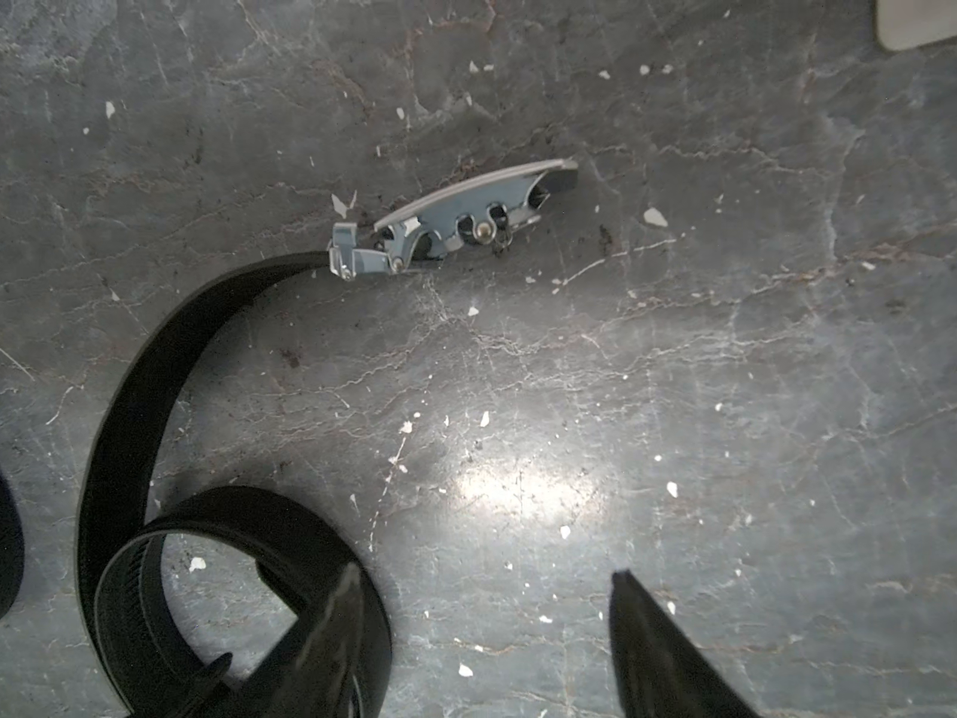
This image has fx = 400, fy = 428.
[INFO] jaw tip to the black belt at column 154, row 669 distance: 26.1 cm
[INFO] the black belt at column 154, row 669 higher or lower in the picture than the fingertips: lower
